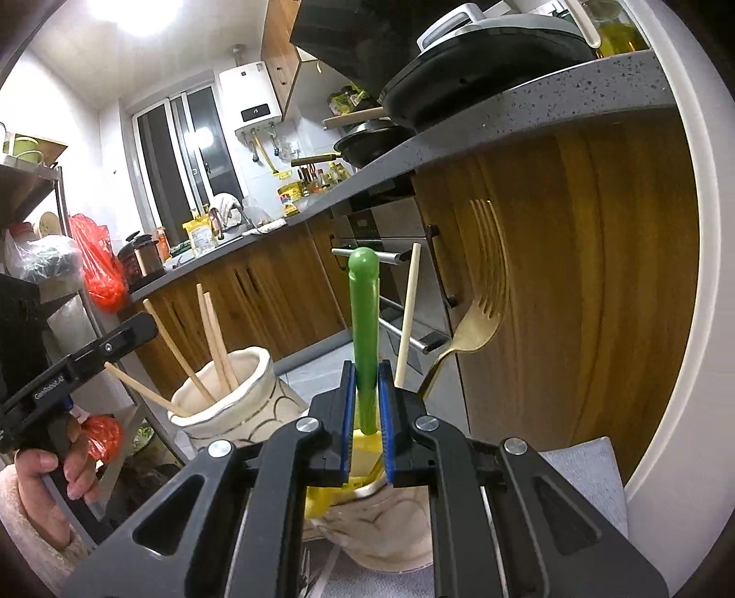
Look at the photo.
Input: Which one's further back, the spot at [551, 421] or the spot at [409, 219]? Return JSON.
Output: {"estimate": "spot at [409, 219]"}
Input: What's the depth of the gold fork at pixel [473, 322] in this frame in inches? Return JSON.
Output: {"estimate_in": 4.1}
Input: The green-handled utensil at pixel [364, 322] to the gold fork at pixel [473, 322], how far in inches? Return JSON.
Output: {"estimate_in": 1.7}
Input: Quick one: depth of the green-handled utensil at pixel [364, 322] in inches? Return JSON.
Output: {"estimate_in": 3.8}
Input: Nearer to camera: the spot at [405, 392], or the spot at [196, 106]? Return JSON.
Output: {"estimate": "spot at [405, 392]"}
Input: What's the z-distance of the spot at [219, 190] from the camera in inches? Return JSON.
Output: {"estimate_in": 69.5}
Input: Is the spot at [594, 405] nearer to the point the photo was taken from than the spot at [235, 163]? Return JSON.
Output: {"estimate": true}
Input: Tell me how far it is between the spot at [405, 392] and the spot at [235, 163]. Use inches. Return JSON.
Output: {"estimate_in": 83.2}
